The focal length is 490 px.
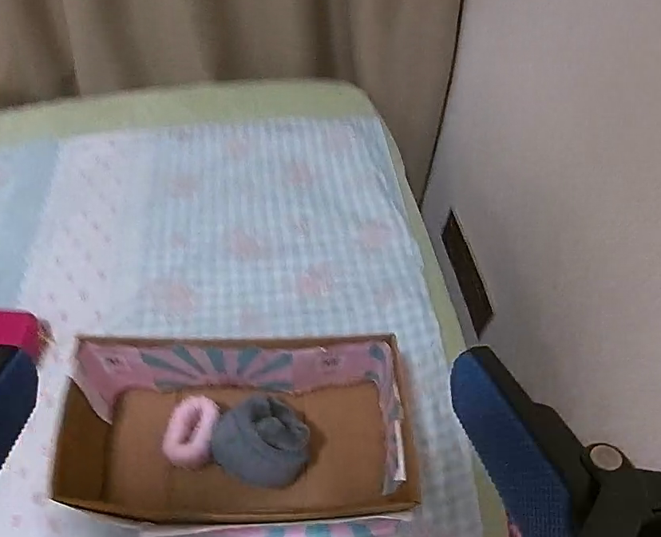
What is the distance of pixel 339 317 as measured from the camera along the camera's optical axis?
0.578 metres

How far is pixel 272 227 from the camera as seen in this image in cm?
65.7

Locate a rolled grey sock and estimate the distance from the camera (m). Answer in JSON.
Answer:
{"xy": [263, 437], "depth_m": 0.419}

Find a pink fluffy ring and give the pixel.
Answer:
[188, 431]

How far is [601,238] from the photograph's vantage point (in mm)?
523

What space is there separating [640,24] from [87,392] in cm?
67.0

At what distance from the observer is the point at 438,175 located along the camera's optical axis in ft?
3.245

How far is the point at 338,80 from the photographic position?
37.04 inches

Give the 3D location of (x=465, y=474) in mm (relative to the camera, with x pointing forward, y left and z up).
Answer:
(467, -147, -214)

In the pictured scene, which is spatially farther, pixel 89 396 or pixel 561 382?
pixel 561 382

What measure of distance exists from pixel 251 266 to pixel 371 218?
183 mm

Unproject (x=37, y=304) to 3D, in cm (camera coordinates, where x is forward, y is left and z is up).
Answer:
(55.3, 37.3, -5.6)

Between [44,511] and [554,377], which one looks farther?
[554,377]

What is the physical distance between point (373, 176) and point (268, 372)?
0.366 m

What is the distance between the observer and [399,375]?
0.440 metres

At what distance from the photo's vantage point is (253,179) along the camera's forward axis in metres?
0.711

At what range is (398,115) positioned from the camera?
3.074 feet

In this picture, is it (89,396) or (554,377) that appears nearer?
(89,396)

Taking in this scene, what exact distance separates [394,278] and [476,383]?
0.514m

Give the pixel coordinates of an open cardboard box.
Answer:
(240, 511)
